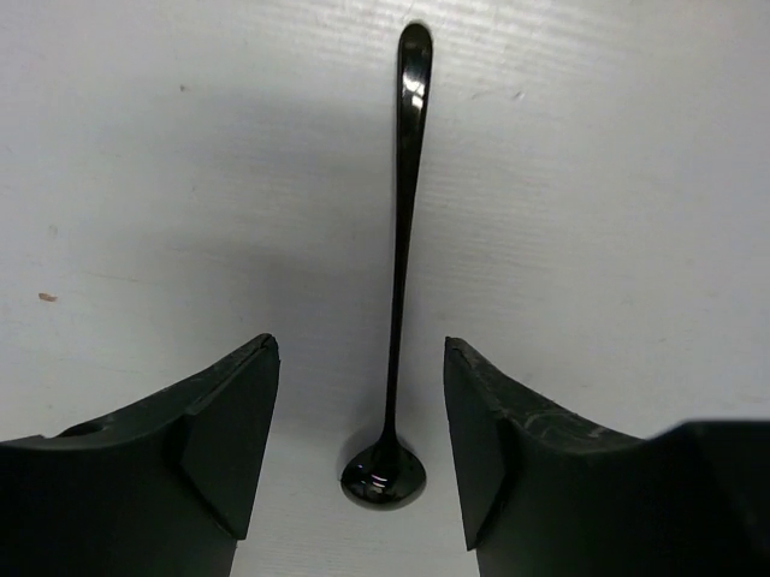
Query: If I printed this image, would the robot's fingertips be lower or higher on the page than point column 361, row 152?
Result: Lower.
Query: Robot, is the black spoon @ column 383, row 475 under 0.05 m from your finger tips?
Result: No.
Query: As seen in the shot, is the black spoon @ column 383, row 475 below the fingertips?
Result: Yes.
